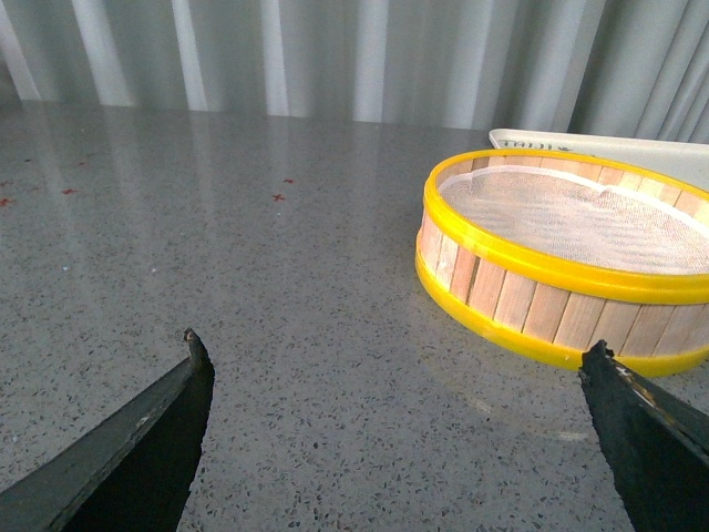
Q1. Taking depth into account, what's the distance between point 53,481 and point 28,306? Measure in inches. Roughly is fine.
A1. roughly 11 in

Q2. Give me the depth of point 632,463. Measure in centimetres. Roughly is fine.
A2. roughly 8 cm

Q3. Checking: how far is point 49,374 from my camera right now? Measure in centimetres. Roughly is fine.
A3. roughly 24 cm

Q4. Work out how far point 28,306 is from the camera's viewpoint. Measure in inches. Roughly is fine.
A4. roughly 11 in

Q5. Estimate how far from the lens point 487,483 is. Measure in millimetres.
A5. roughly 194 mm

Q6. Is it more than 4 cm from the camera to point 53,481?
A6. yes

